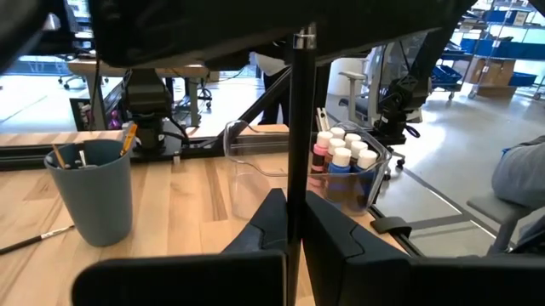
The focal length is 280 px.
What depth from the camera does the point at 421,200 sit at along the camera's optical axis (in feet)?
6.681

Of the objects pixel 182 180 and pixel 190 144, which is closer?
pixel 182 180

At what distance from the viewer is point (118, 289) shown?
3.6cm

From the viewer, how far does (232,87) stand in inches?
168.10

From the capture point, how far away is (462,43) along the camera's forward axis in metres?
4.581

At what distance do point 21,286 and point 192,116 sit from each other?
178.9cm

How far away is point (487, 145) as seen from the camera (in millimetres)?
3127

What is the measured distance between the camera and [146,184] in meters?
0.492

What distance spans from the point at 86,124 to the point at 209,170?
79.85 inches

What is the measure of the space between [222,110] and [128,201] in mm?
3014

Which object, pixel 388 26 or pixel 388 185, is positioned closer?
pixel 388 26

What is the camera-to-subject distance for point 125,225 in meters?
0.364

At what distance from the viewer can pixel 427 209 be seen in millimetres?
1939

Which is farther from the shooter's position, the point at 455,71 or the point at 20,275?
the point at 455,71

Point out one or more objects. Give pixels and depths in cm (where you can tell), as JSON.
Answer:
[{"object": "thin dark paintbrush", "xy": [298, 127], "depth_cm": 8.3}, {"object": "clear bin", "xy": [248, 171]}]

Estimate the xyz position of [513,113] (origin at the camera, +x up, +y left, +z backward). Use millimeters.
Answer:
(680, -3860, -4393)

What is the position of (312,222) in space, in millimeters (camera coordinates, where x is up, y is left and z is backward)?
(-20, -11, -82)

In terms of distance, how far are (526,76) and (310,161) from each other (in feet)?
19.060
